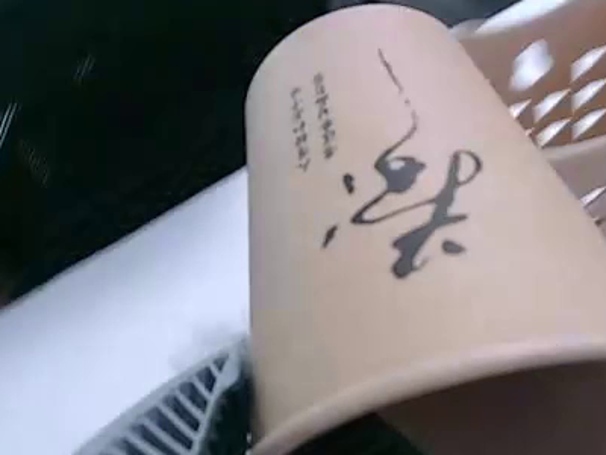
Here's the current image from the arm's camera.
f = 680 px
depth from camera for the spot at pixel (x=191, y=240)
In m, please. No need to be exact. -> 0.47 meters.
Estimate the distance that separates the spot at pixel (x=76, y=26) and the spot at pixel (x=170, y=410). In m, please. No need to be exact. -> 0.51 meters.
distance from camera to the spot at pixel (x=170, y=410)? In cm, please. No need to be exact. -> 11 centimeters.
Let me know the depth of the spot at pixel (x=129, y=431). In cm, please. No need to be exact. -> 10 centimeters.
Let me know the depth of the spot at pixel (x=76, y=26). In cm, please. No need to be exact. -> 55 centimeters.
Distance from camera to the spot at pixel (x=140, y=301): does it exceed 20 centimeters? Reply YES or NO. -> YES.
